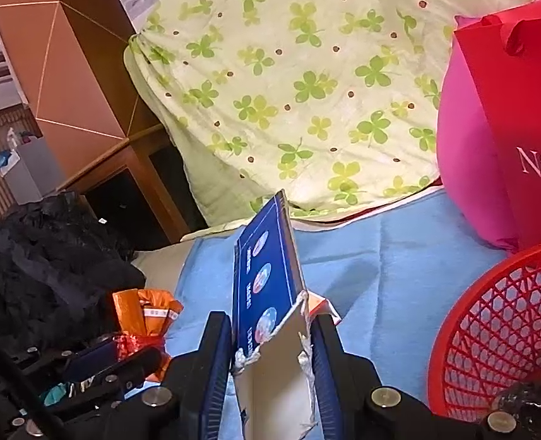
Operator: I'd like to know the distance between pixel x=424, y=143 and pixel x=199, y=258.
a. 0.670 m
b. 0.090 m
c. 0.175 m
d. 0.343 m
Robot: a. 0.670 m
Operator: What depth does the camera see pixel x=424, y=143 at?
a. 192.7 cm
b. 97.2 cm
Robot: b. 97.2 cm
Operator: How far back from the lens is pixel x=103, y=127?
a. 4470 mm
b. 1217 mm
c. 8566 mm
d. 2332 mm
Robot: b. 1217 mm
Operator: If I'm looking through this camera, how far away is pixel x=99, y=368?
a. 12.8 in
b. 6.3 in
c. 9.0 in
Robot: c. 9.0 in
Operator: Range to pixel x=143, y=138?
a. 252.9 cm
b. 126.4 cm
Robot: b. 126.4 cm
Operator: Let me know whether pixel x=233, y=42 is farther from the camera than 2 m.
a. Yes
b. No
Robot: b. No
